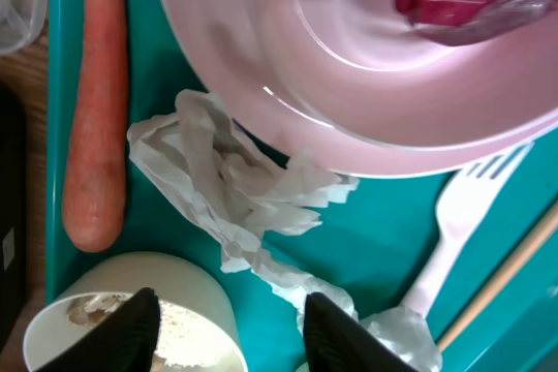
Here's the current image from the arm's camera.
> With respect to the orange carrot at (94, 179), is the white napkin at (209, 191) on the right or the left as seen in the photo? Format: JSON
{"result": "right"}
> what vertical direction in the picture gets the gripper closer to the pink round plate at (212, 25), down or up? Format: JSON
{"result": "up"}
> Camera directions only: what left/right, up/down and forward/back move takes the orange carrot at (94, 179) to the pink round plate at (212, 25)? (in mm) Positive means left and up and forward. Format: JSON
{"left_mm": -54, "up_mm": 58, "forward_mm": -21}
